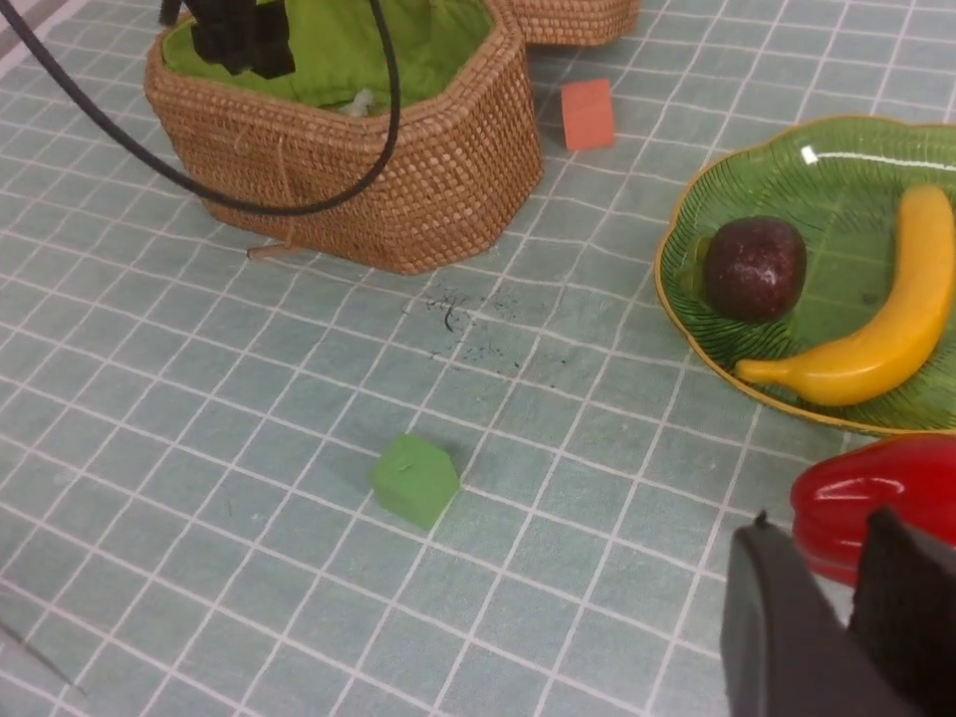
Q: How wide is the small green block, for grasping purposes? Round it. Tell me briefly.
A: It's about 5 centimetres across.
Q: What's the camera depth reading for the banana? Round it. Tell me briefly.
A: That's 47 centimetres.
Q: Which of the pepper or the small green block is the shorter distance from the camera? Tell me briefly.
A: The pepper is closer.
